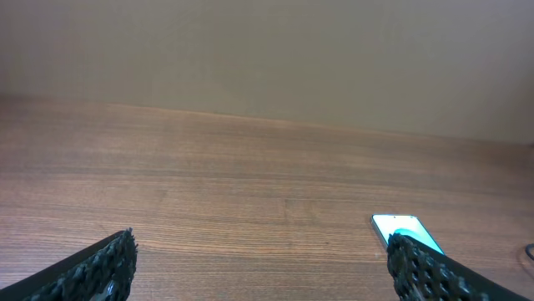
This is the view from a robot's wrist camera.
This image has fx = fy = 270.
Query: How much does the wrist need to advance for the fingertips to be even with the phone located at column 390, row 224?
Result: I'd say 21.3 cm.
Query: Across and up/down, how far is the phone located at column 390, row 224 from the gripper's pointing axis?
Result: The gripper should go 16.6 cm to the right and 17.6 cm down.
